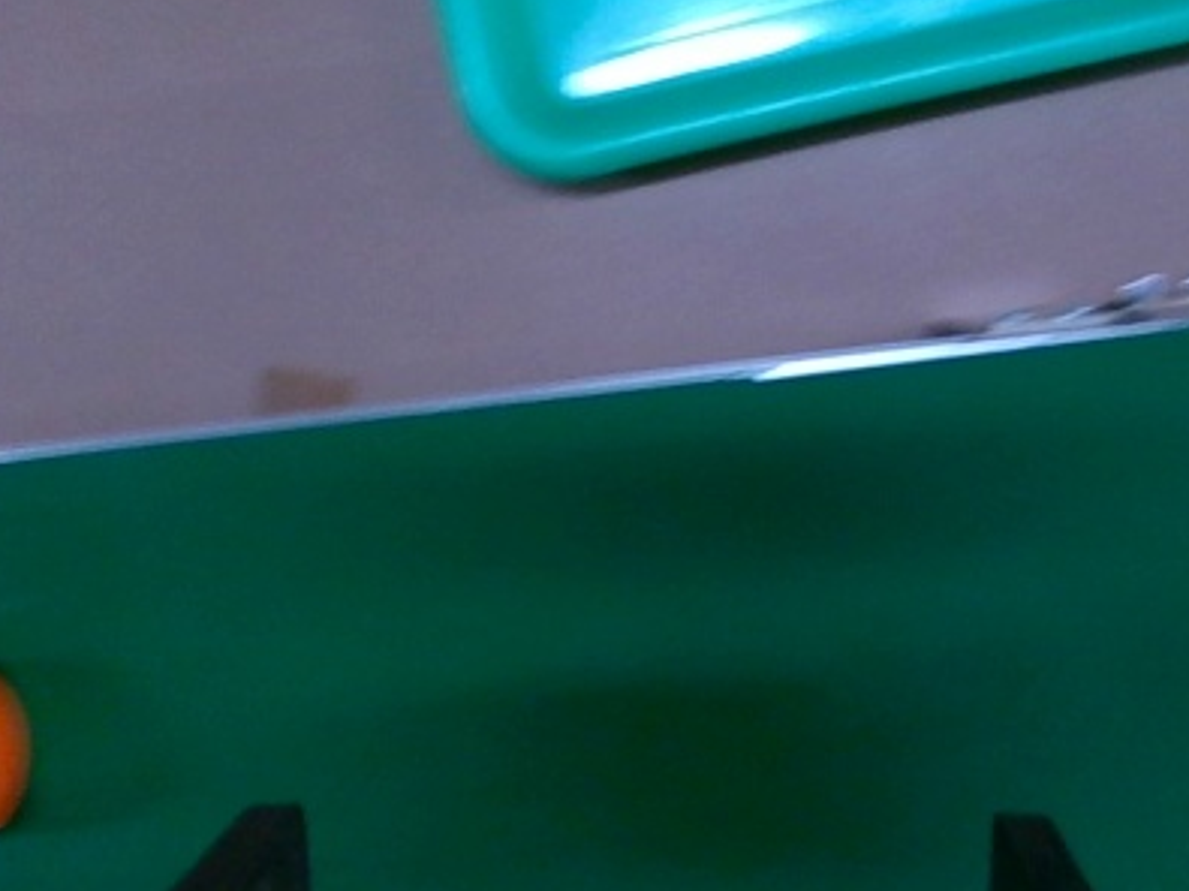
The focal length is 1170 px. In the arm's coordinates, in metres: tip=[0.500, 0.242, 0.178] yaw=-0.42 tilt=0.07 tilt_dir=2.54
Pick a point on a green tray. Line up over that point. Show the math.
Green tray: at (663, 672)
Where the gripper would land: (721, 620)
Error right in the picture ≈ -0.014 m
Error up in the picture ≈ -0.013 m
Picture right, in the arm's axes = (cos(yaw), sin(yaw)) = (cos(-0.42), sin(-0.42)) = (0.913, -0.408)
Picture up, in the arm's axes = (-sin(yaw), cos(yaw)) = (0.408, 0.913)
Move = error right × picture right + error up × picture up = -0.014 × (0.913, -0.408) + (-0.013) × (0.408, 0.913) = (-0.018, -0.006) m
Goal = tip + move = (0.500, 0.242) + (-0.018, -0.006) = (0.482, 0.236) m
Distance to move = √((-0.018)² + (-0.006)²) = 0.019 m
Lined up to begin with (within 0.02 m)? 0.019 < 0.02, so yes
